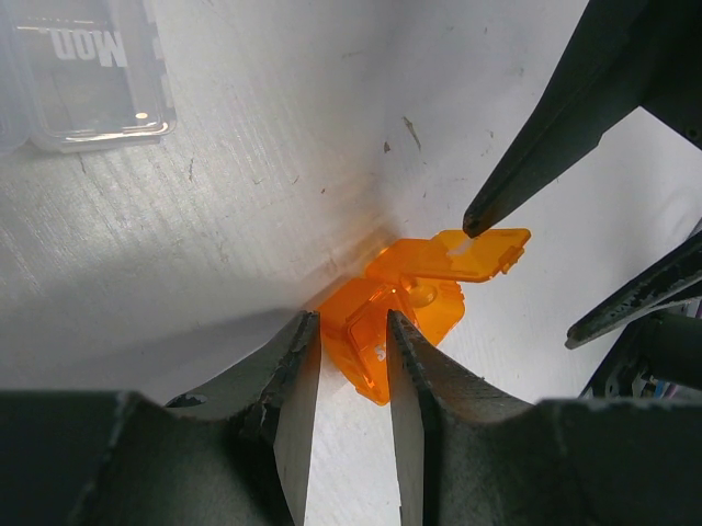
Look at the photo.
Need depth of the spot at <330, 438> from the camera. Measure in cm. 17.1
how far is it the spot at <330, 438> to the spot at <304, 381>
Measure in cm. 7.8
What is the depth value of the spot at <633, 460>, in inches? 1.2
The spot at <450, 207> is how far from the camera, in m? 0.200
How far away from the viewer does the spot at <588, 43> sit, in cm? 10.8
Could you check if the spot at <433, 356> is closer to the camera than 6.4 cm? no
